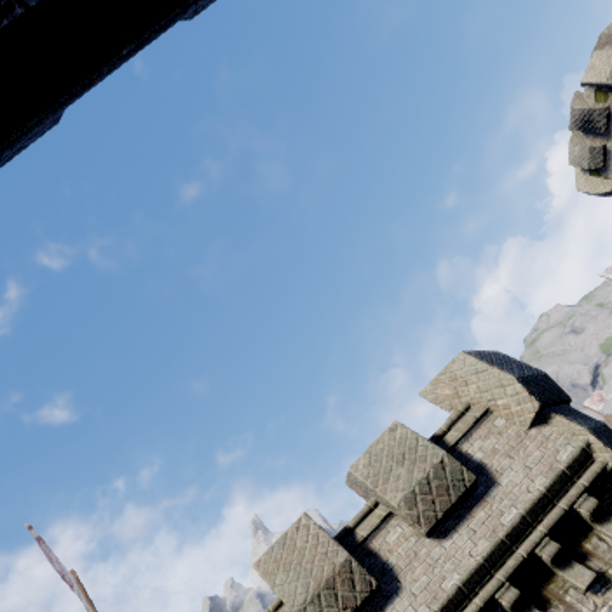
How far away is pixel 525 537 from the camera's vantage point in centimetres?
912

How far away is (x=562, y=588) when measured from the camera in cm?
874

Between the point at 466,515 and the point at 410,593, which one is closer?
the point at 410,593

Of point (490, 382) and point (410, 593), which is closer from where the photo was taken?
point (410, 593)

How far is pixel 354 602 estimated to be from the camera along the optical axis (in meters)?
8.66

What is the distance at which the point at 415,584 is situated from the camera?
890 centimetres

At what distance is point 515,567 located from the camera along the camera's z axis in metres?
8.78

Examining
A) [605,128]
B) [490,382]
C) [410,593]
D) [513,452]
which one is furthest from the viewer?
[605,128]

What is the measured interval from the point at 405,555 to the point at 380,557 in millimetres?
418

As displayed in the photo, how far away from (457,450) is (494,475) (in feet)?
2.57

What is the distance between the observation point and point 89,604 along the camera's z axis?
1128cm

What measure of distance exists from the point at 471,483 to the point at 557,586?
199 cm

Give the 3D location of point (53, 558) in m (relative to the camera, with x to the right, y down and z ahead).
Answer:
(-5.33, 5.36, 10.61)

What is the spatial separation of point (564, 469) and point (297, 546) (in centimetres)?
469

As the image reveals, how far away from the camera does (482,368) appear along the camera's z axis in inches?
433

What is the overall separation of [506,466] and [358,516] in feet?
9.02

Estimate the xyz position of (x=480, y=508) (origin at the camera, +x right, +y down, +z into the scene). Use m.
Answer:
(2.97, 3.54, 9.54)

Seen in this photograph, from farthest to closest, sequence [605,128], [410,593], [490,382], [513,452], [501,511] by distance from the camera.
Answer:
[605,128], [490,382], [513,452], [501,511], [410,593]

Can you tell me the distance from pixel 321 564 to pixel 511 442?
408 cm

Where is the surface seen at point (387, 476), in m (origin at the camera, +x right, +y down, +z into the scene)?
(1.46, 3.14, 9.90)

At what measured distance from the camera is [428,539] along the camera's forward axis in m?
9.39

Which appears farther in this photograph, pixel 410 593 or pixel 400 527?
pixel 400 527

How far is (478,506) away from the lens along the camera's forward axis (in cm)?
957
